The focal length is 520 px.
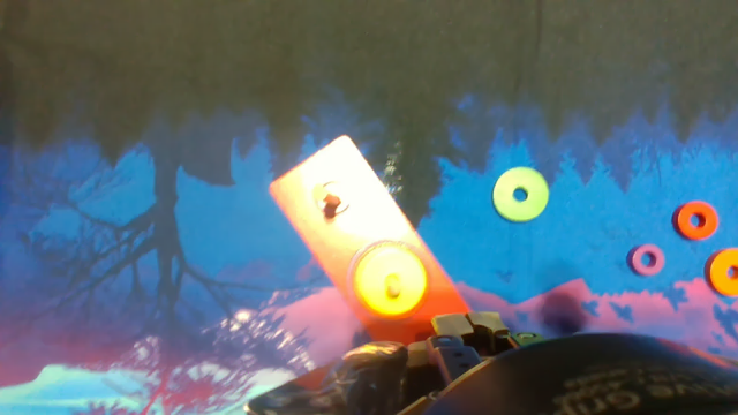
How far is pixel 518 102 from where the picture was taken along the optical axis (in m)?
0.334

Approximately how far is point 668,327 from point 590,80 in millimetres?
164

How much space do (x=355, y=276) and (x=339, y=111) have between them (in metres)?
0.106

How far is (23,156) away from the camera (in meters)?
0.334

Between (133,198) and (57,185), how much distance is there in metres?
0.049

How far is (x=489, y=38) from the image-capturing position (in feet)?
1.101

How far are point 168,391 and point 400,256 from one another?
167mm

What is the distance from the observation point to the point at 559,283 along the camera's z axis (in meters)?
0.331

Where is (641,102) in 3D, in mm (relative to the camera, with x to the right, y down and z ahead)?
(169, -70, 335)

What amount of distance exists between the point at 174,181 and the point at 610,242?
0.916ft

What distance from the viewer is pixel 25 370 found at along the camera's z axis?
12.97 inches

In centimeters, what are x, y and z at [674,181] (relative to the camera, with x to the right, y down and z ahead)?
(18.9, -1.9, 33.3)

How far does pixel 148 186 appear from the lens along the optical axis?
333 mm

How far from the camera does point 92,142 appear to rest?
0.334m

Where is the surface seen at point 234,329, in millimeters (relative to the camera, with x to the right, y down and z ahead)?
(-90, 75, 330)

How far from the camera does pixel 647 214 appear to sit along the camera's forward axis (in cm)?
33.3

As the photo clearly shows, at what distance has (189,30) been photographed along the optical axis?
1.103 ft

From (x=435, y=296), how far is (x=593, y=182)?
124mm
